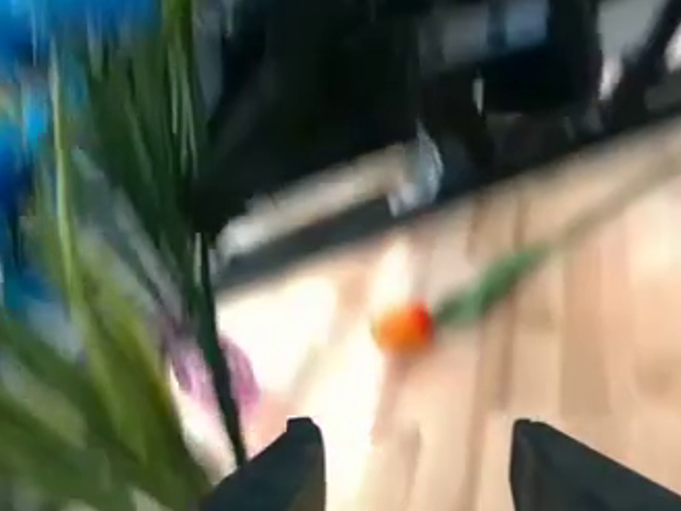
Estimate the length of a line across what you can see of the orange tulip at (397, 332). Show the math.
True span ≈ 4.3 cm
Opposite edges: (375, 340), (432, 321)
Span in pixels = √((432 − 375)² + (340 − 321)²) = 60 px
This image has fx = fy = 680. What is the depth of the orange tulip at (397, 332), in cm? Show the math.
Distance = focal length × true span / span in pixels = 680 × 4.3 / 60 = 48.7 cm
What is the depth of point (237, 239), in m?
0.86
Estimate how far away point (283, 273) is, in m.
0.74
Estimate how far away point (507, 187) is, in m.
0.61
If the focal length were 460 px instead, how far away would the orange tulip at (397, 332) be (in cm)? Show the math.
Distance = focal length × true span / span in pixels = 460 × 4.3 / 60 = 33.0 cm
